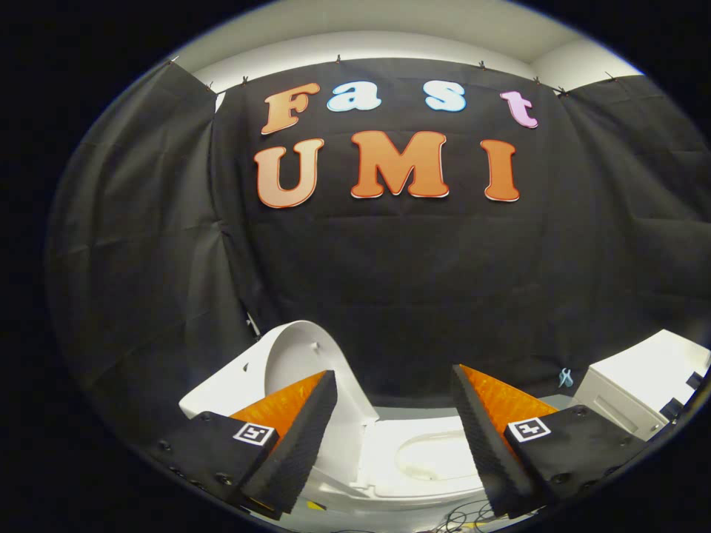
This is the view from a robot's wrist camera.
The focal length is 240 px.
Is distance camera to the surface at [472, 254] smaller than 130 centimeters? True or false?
true

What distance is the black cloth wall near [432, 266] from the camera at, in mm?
Maybe 944 millimeters.

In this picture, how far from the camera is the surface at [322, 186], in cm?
Approximately 96.4 centimeters.

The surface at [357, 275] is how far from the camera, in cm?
It's about 100.9 centimeters away.

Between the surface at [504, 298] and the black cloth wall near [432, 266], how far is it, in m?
My estimate is 0.378 meters.

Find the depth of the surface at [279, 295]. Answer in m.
Maybe 1.126 meters.

